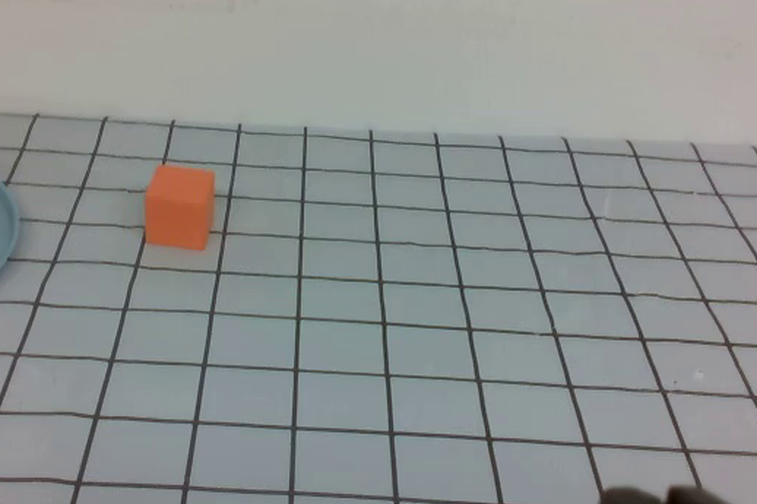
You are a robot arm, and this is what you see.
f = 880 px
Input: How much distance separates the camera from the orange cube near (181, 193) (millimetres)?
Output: 534
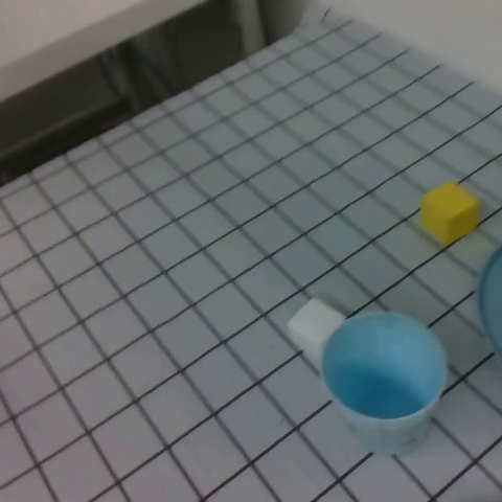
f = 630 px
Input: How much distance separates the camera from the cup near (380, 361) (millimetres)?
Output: 439
